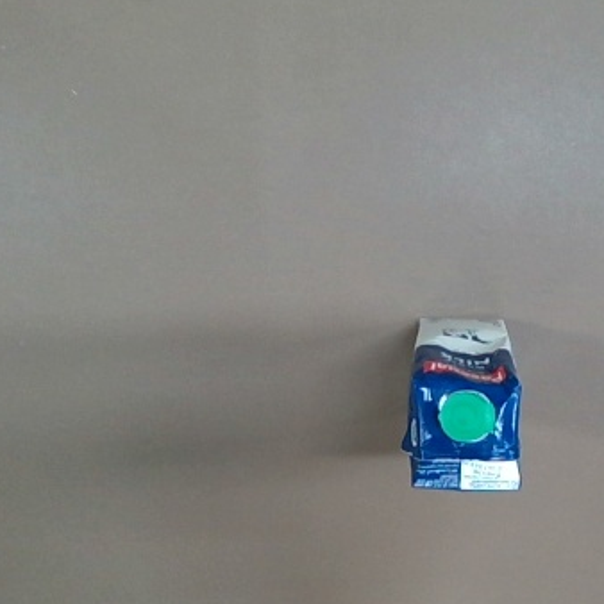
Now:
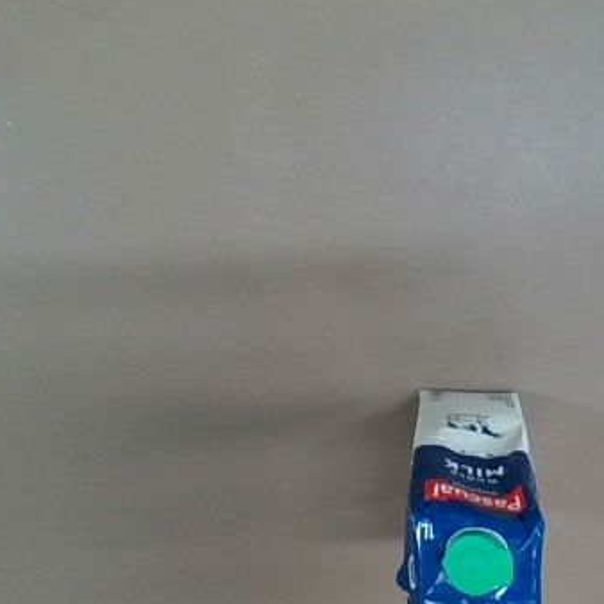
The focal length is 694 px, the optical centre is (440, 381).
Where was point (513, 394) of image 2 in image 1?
[500, 319]
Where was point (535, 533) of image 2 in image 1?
[513, 395]
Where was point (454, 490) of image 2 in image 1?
[448, 367]
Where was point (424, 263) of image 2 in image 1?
[422, 208]
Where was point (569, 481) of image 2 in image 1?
[549, 399]
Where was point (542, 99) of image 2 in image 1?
[519, 67]
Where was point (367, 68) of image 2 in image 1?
[373, 43]
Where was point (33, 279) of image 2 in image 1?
[90, 225]
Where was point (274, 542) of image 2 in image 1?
[293, 456]
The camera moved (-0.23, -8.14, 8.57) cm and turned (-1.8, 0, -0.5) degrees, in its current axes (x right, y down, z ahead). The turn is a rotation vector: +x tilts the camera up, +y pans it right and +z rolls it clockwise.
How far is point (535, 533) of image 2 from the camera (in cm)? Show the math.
Same point in image 1: (513, 395)
Lens distortion: small
With the camera's turn undone = (513, 395) rotated by (1.8, 0, 0.5) degrees = (513, 374)
Parallax in y = 374 − 533 = -159 px
Pixels from centre = 374 − 381 = -7 px
Depth = (focal length × move down − pixels from centre × move ahead) ÷ parallax = (694 × (-8.14) − (-7) × 8.57) ÷ (-159) = (-5649.16 − (-59.99)) ÷ (-159) = -5589.17 ÷ (-159) = 35.2 cm
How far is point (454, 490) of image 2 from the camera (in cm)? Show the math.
Same point in image 1: (448, 367)
Lens distortion: small
With the camera's turn undone = (448, 367) rotated by (1.8, 0, 0.5) degrees = (448, 345)
Parallax in y = 345 − 490 = -145 px
Pixels from centre = 345 − 381 = -36 px
Depth = (focal length × move down − pixels from centre × move ahead) ÷ parallax = (694 × (-8.14) − (-36) × 8.57) ÷ (-145) = (-5649.16 − (-308.52)) ÷ (-145) = -5340.64 ÷ (-145) = 36.8 cm
